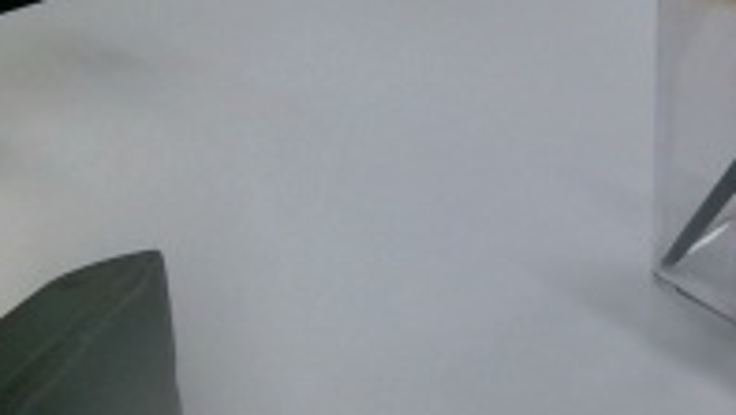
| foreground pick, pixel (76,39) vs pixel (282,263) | Pixel (282,263). |
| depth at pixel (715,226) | 8.7 in. |
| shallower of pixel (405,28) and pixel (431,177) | Pixel (431,177). |
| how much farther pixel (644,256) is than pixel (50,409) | 7.6 in. |
